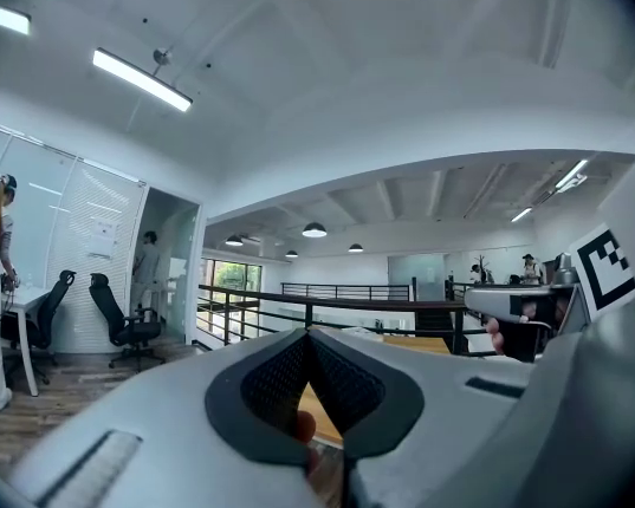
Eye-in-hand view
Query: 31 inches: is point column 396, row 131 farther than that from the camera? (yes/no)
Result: yes
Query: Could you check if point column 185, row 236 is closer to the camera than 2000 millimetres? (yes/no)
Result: no
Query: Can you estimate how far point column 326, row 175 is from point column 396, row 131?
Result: Just about 81.9 centimetres.
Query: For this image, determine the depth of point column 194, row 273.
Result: Point column 194, row 273 sits about 251.8 centimetres away.
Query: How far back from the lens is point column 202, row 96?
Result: I'd say 172.4 centimetres.
